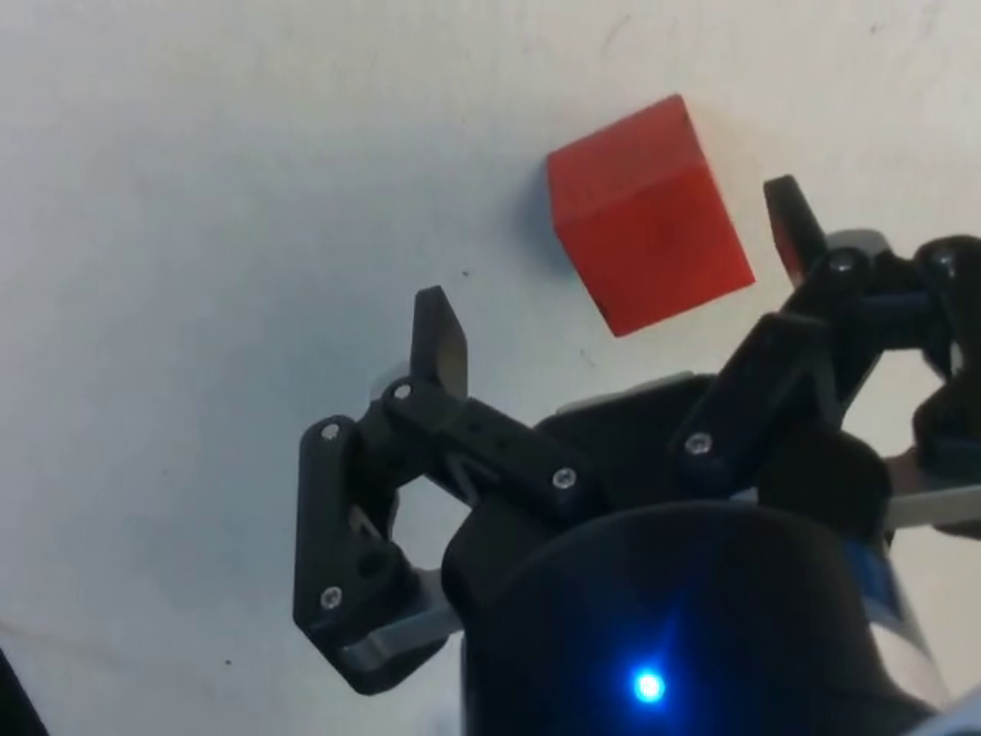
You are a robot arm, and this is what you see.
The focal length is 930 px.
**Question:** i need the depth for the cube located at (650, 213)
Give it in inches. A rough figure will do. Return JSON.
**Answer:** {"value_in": 11}

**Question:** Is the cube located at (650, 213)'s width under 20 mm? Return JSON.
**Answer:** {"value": false}

